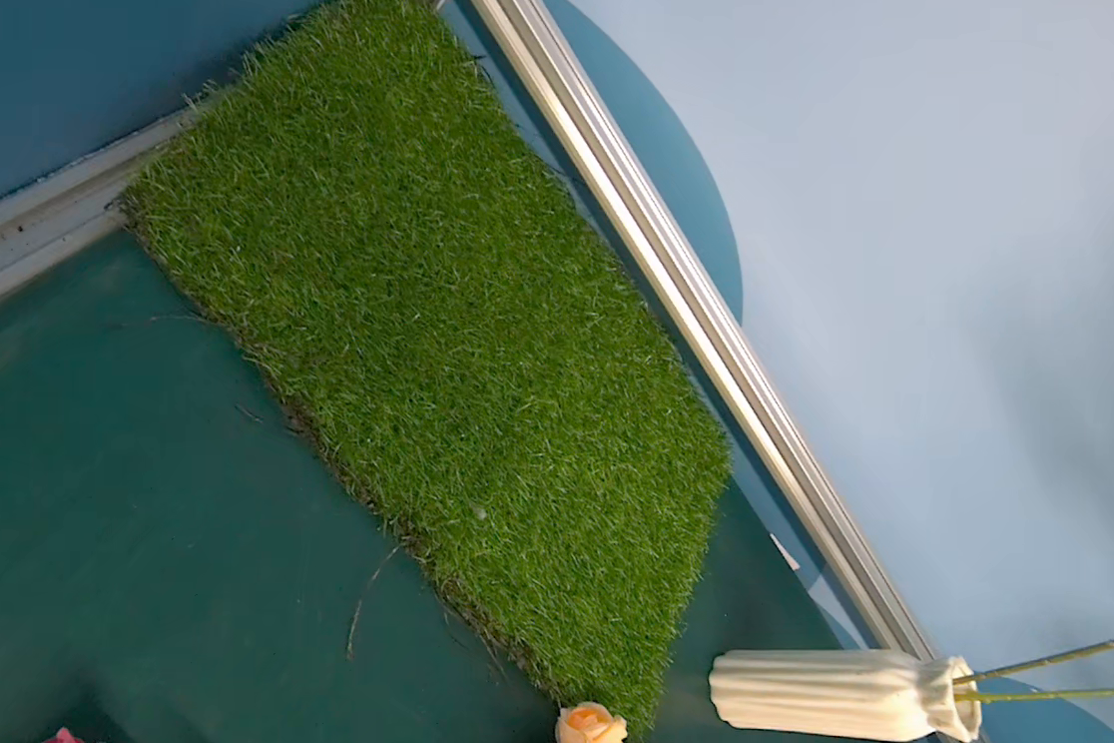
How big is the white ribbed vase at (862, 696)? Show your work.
True span ~ 16.5 cm
Edge pixels: (712, 696), (953, 696)
Span in the image = 953 - 712 = 241 px
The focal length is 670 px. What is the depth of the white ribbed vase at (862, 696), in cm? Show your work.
Distance = focal length * true span / span in the image = 670 * 16.5 / 241 = 45.9 cm
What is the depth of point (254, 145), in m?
0.401
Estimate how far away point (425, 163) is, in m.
0.474
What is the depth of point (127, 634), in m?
0.321
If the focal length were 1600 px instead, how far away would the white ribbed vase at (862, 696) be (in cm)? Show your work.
Distance = focal length * true span / span in the image = 1600 * 16.5 / 241 = 109.5 cm
